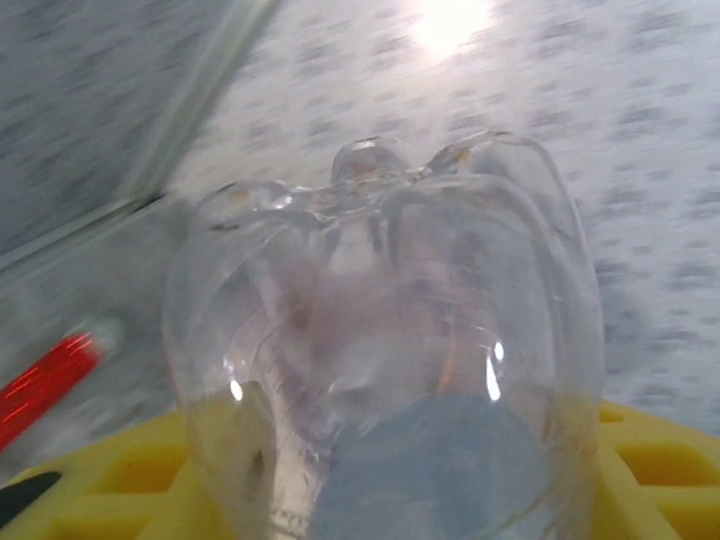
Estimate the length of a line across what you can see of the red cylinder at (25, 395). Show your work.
True size ≈ 3.8 cm
Edges: (12, 380), (42, 414)
Size in pixels = √((42 - 12)² + (414 - 380)²) = 45 px
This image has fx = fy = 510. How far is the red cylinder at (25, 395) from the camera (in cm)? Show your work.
Depth = focal length × true size / size in pixels = 510 × 3.8 / 45 = 43.1 cm
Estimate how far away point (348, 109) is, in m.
0.585
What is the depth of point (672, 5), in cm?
44.9
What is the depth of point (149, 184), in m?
0.697
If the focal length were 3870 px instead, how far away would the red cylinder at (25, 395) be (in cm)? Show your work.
Depth = focal length × true size / size in pixels = 3870 × 3.8 / 45 = 326.8 cm
